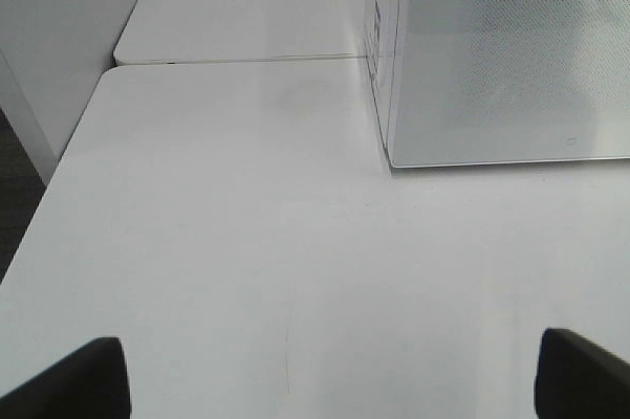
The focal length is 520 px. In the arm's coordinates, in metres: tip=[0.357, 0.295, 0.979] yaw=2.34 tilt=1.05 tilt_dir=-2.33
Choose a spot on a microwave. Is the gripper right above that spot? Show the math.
Microwave: at (481, 81)
Spot straight below the gripper: below the image
Error right in the image ≈ 0.129 m
Error up in the image ≈ 0.339 m
Image right, in the arm's axes = (cos(yaw), sin(yaw)) = (cos(2.34), sin(2.34)) = (-0.696, 0.718)
Image up, in the arm's axes = (-sin(yaw), cos(yaw)) = (-0.718, -0.696)
Move = error right × image right + error up × image up = 0.129 × (-0.696, 0.718) + 0.339 × (-0.718, -0.696) = (-0.333, -0.143) m
Goal = tip + move = (0.357, 0.295) + (-0.333, -0.143) = (0.024, 0.152) m
Length of the move = √((-0.333)² + (-0.143)²) = 0.362 m
Lined up (within 0.02 m)? 0.362 ≥ 0.02, so no
